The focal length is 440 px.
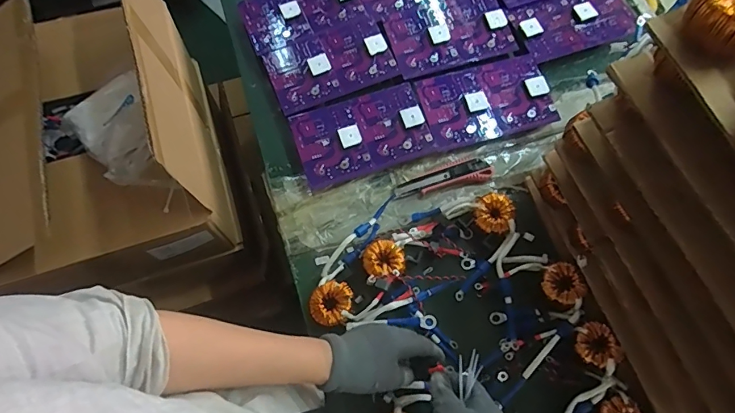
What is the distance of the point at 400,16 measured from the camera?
0.747 metres

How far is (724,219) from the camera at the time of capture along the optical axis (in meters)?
0.346

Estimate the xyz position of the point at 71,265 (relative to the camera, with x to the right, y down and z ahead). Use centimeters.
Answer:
(-40.2, 8.1, 59.3)

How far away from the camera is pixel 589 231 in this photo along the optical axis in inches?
21.24

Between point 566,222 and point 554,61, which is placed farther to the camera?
point 554,61

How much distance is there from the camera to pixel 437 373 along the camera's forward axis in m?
0.488

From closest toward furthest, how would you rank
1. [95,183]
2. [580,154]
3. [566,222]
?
1. [580,154]
2. [566,222]
3. [95,183]

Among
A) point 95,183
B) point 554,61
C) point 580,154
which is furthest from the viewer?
point 554,61

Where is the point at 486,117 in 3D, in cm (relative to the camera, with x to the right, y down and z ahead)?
(18.2, -13.6, 66.8)

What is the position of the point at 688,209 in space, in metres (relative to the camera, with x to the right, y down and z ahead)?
(0.290, 0.003, 0.395)

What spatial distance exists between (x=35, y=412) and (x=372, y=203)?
488mm

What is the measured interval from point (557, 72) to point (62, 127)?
0.792 m

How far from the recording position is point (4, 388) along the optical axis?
0.213 metres

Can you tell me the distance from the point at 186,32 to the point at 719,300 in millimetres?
1623

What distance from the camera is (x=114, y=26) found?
0.736 m

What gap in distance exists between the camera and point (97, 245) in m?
0.600

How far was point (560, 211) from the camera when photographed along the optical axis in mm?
579

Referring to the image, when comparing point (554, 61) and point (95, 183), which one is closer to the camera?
point (95, 183)

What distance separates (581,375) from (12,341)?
583 millimetres

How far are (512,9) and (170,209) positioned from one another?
63.6cm

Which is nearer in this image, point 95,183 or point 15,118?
point 15,118

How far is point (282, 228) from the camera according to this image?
2.140 ft

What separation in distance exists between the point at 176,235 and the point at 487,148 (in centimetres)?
47.9
